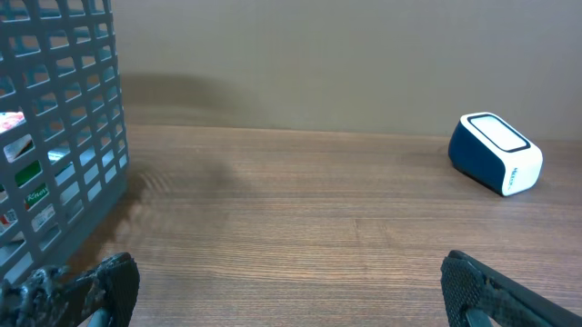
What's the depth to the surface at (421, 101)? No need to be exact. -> 59 centimeters
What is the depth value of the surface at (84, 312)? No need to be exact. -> 7 centimeters
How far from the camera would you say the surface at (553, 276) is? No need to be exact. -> 30 centimeters
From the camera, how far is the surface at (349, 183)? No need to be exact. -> 44 centimeters
